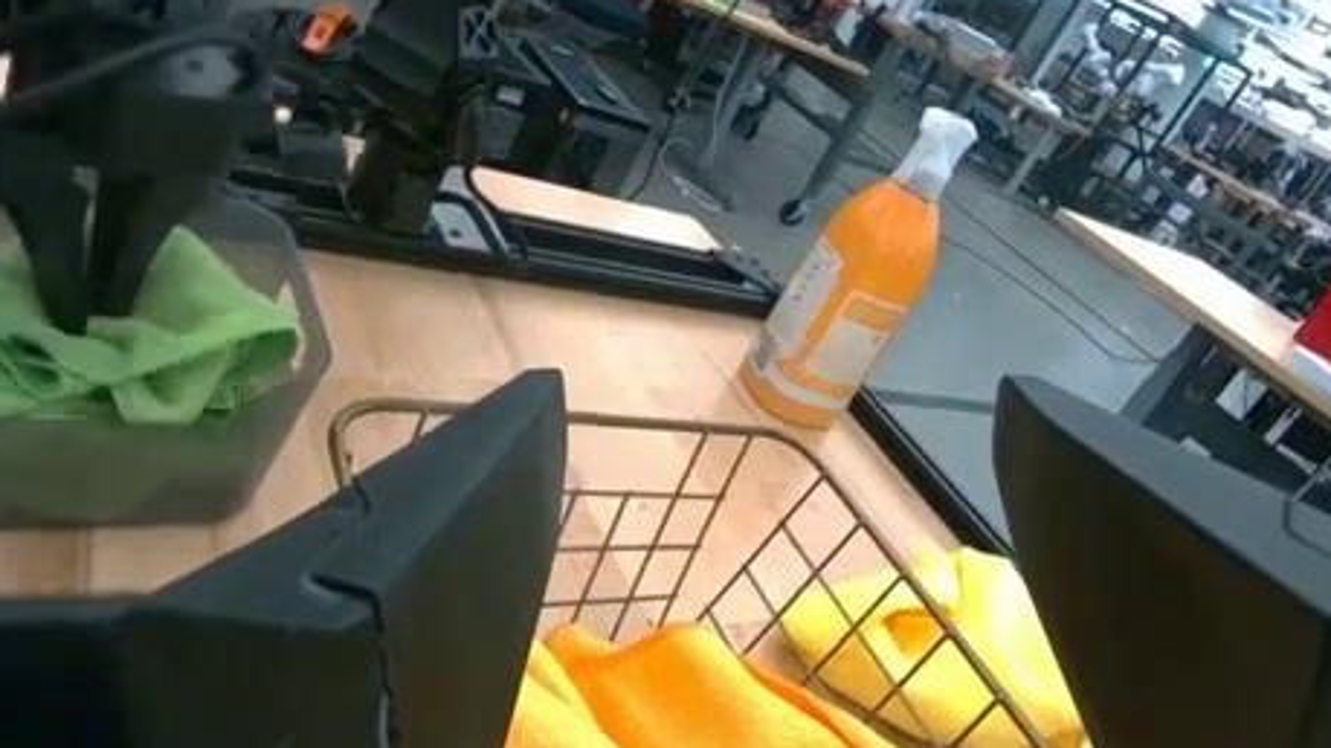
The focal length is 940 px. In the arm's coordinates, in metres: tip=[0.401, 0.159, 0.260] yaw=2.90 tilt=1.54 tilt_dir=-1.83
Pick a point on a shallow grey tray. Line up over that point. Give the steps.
Shallow grey tray: pixel (24, 474)
Spot straight below the gripper: below the image
Error right in the image ≈ -0.179 m
Error up in the image ≈ 0.187 m
Image right, in the arm's axes = (cos(yaw), sin(yaw)) = (cos(2.90), sin(2.90)) = (-0.971, 0.239)
Image up, in the arm's axes = (-sin(yaw), cos(yaw)) = (-0.239, -0.971)
Move = error right × image right + error up × image up = -0.179 × (-0.971, 0.239) + 0.187 × (-0.239, -0.971) = (0.129, -0.224) m
Target = tip + move = (0.401, 0.159) + (0.129, -0.224) = (0.530, -0.065) m
Length of the move = √(0.129² + (-0.224)²) = 0.258 m
Already lined up (within 0.02 m)? 0.258 ≥ 0.02, so no
